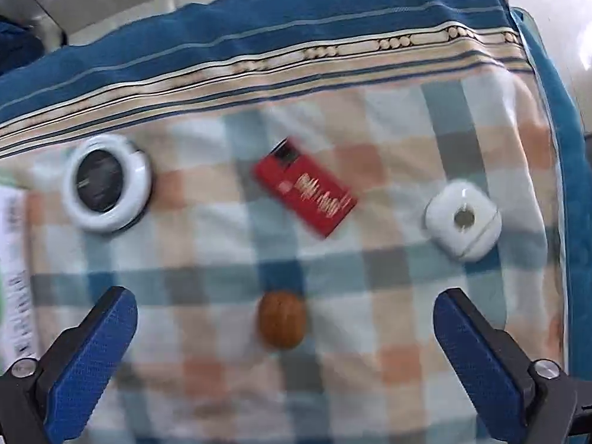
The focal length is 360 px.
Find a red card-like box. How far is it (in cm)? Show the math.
Pixel: (305, 187)
Endpoints: (268, 155), (343, 220)
Size in pixels = √((343 - 268)² + (220 - 155)²) = 99 px
Actual size ≈ 6.6 cm
Depth = focal length × actual size / size in pixels = 360 × 6.6 / 99 = 24.0 cm
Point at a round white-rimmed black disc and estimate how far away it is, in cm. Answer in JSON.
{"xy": [107, 182], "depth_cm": 23.9}
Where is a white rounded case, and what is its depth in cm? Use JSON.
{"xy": [463, 221], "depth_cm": 22.4}
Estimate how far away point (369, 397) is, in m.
0.23
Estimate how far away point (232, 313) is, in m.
0.24
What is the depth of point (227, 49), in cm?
25.2
